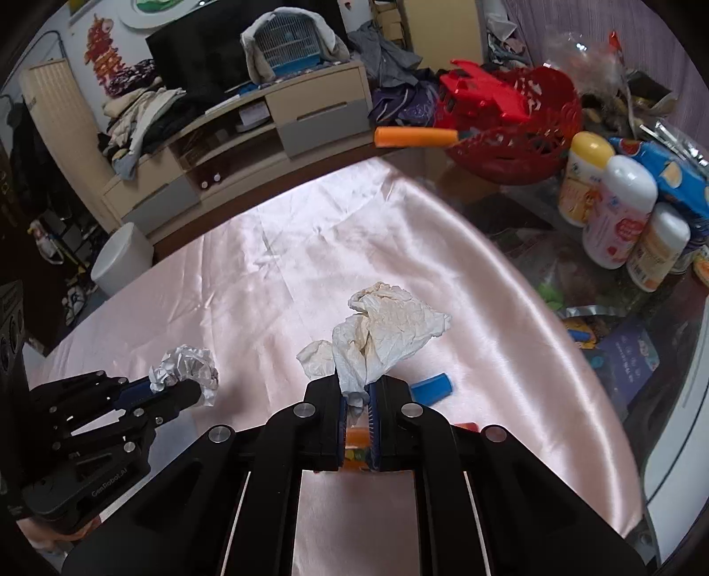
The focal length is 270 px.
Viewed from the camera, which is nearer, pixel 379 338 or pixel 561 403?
pixel 379 338

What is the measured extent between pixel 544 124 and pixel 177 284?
45.6 cm

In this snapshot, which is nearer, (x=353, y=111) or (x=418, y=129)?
(x=418, y=129)

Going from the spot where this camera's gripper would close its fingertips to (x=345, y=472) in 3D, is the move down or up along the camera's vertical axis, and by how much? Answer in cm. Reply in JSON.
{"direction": "down", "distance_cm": 7.9}

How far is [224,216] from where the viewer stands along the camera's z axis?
1.188m

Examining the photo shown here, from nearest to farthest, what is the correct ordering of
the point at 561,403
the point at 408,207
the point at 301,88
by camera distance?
the point at 561,403
the point at 408,207
the point at 301,88

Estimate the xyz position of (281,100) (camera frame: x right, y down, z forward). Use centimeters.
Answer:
(-33.1, -87.8, 99.6)

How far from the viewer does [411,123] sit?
110.7cm

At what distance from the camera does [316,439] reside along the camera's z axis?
67 millimetres

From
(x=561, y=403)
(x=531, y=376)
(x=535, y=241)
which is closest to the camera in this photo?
(x=561, y=403)

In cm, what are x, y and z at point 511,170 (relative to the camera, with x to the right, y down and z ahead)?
(17.2, -13.2, 24.0)

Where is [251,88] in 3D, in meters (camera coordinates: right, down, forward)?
(-0.525, -1.044, 1.040)

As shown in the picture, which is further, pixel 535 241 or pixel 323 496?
pixel 535 241

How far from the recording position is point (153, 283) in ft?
1.054

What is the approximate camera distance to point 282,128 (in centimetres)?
110.8

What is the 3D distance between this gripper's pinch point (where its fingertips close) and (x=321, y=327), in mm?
92

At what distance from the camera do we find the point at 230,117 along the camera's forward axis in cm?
108.1

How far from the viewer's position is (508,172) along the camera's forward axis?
0.805 ft

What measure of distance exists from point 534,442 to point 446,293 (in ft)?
0.429

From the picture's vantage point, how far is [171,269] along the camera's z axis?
1.073 feet

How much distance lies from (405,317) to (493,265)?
4.68 inches

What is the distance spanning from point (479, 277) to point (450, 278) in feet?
0.079

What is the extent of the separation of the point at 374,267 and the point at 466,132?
191 mm

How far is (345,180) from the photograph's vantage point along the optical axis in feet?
1.122

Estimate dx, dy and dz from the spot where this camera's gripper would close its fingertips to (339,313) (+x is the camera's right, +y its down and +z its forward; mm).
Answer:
(-13, -19, 92)

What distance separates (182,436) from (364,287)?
210 mm

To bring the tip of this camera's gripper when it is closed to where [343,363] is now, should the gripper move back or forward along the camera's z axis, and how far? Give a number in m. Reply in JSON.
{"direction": "back", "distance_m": 0.031}
